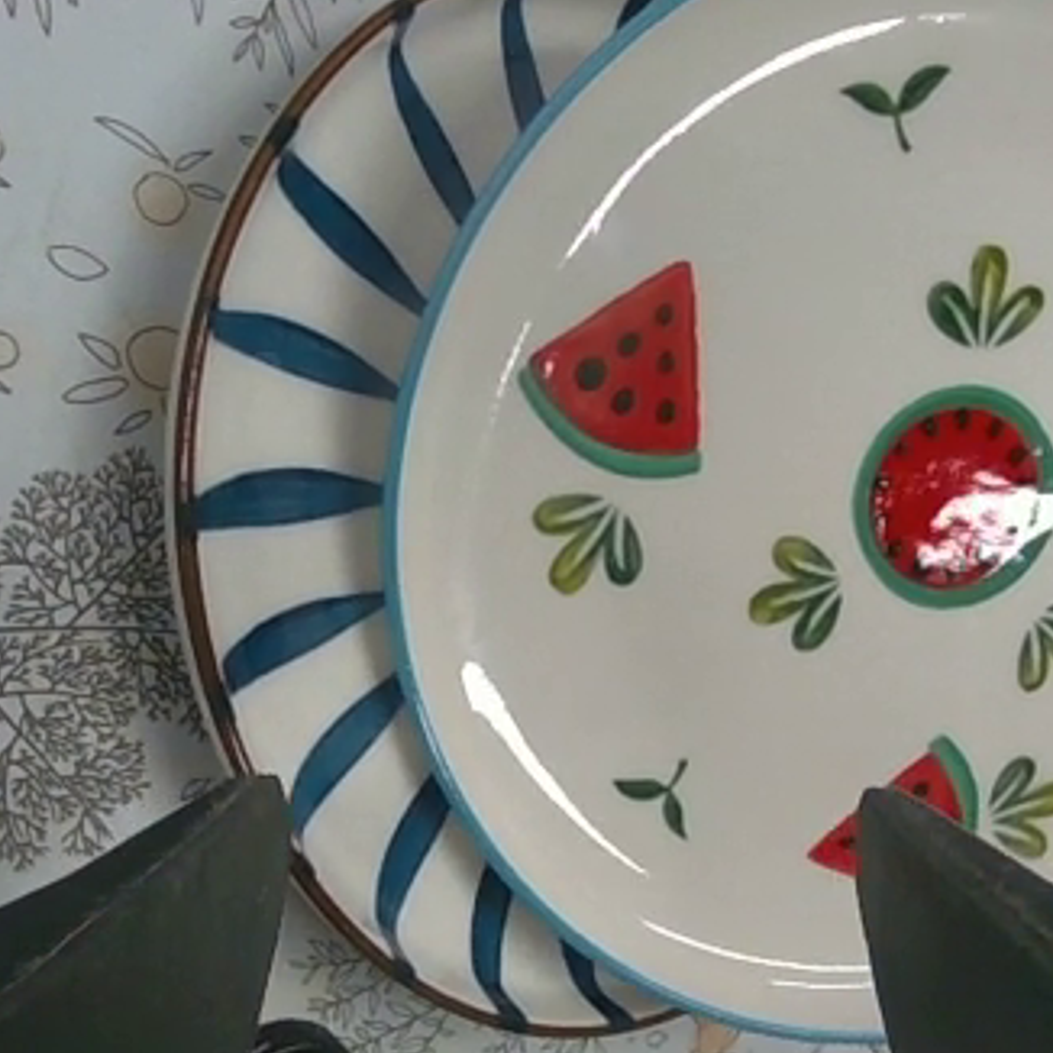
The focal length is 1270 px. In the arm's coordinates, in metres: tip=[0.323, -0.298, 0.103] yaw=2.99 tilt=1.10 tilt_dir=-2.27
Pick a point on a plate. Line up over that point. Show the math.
Plate: at (938, 366)
Spot straight below the gripper: (275, 775)
Error right in the image: about 0.101 m
Error up in the image: about 0.071 m
Image right, in the arm's axes = (cos(yaw), sin(yaw)) = (cos(2.99), sin(2.99)) = (-0.989, 0.151)
Image up, in the arm's axes = (-sin(yaw), cos(yaw)) = (-0.151, -0.989)
Move = error right * image right + error up * image up = 0.101 * (-0.989, 0.151) + 0.071 * (-0.151, -0.989) = (-0.111, -0.055) m
Target = tip + move = (0.323, -0.298) + (-0.111, -0.055) = (0.212, -0.353) m
Distance to move = sqrt((-0.111)^2 + (-0.055)^2) = 0.124 m
Lined up already (within 0.02 m)? 0.124 >= 0.02, so no
